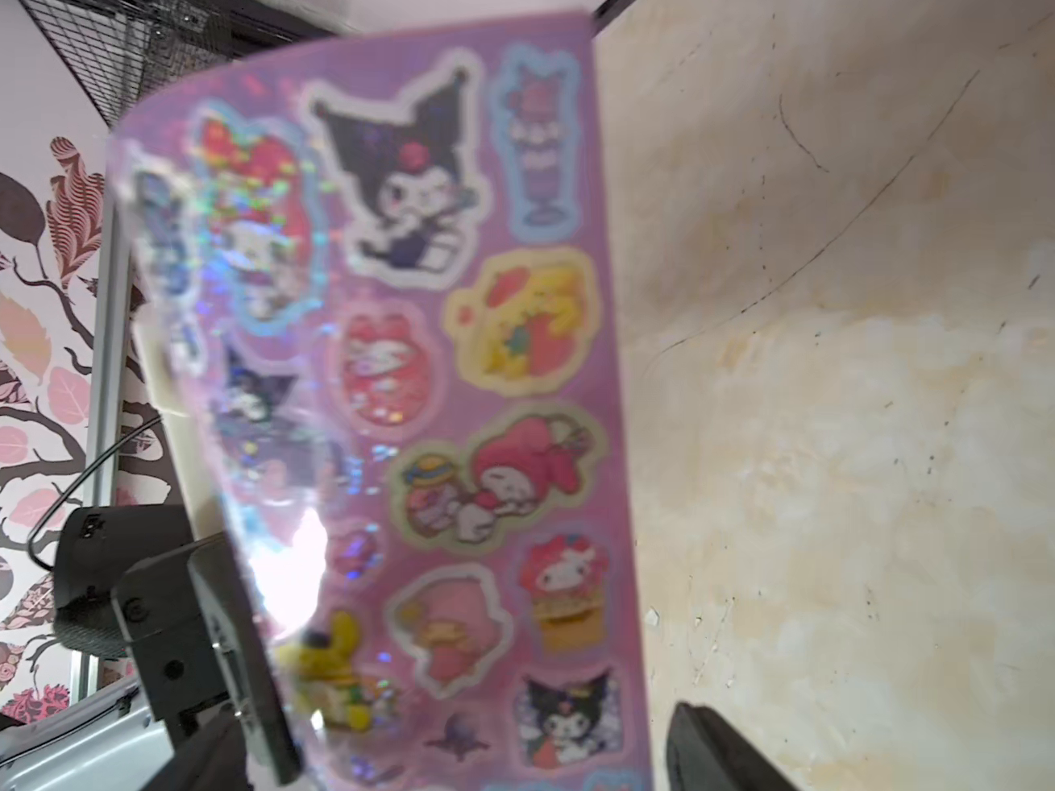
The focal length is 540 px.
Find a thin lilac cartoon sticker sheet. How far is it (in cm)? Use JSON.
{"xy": [359, 189], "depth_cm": 6.4}
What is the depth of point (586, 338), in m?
0.070
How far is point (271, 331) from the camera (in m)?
0.069
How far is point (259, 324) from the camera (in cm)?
6.8
